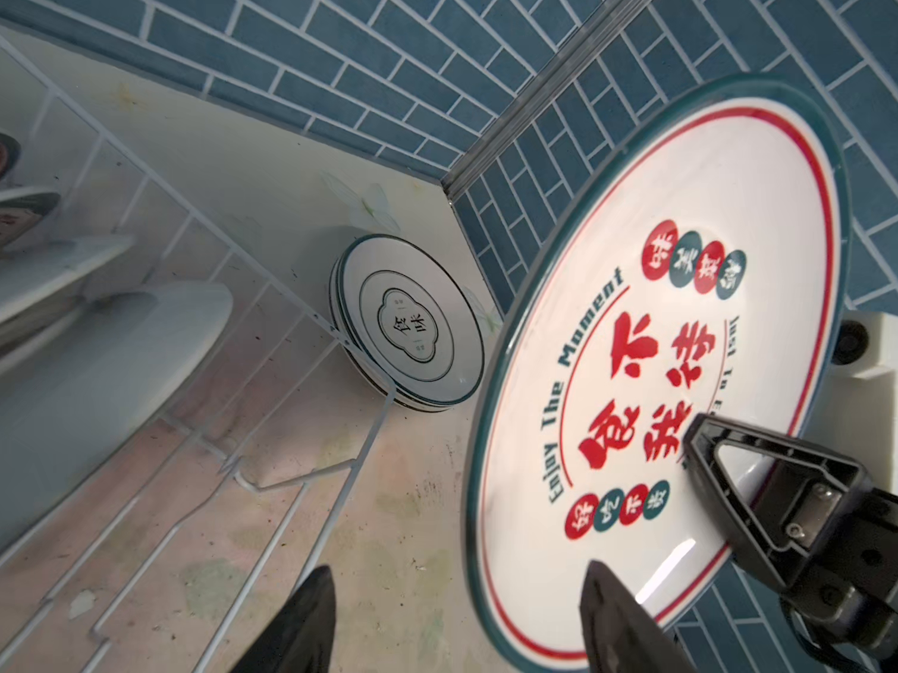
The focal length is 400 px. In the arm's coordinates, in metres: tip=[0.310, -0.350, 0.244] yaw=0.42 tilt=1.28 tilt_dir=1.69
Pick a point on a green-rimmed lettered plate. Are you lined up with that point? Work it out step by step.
Green-rimmed lettered plate: at (672, 257)
Spot straight below the gripper: (155, 655)
Gap right in the picture ≈ 0.038 m
Gap up in the picture ≈ 0.085 m
Picture right, in the arm's axes = (cos(yaw), sin(yaw)) = (cos(0.42), sin(0.42)) = (0.913, 0.408)
Picture up, in the arm's axes = (-sin(yaw), cos(yaw)) = (-0.408, 0.913)
Move = gap right × picture right + gap up × picture up = 0.038 × (0.913, 0.408) + 0.085 × (-0.408, 0.913) = (0.000, 0.093) m
New position = tip + move = (0.310, -0.350) + (0.000, 0.093) = (0.310, -0.257) m
Length of the move = √(0.000² + 0.093²) = 0.093 m
Lined up (within 0.02 m)? 0.093 ≥ 0.02, so no
